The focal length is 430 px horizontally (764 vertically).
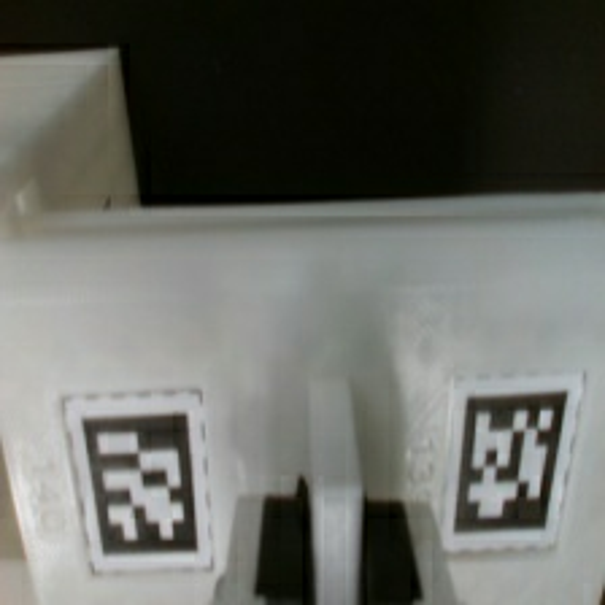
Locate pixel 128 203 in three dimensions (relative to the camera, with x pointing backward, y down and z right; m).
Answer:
(-0.125, -0.015, -0.052)

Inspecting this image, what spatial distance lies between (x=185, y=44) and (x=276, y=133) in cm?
2.8

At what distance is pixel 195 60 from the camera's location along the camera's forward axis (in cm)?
11.9

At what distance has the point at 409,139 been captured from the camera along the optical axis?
0.126 m

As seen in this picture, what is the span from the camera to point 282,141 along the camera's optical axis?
0.411ft

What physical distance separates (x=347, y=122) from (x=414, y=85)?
2.0 cm

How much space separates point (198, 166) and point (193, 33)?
2.1cm

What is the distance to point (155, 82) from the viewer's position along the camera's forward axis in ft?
0.395

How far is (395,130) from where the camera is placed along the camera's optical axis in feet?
0.411

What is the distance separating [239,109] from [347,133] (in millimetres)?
32

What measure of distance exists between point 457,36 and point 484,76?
0.42 inches

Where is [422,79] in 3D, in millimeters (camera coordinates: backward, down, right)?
(-122, -35, 33)

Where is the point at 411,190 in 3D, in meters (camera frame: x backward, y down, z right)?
(-0.131, -0.018, 0.032)

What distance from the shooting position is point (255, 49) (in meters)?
0.118

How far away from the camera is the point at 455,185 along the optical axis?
0.428ft

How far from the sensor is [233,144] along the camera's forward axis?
0.411ft

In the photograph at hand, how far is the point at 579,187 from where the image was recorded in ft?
0.429

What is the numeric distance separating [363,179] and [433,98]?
24mm
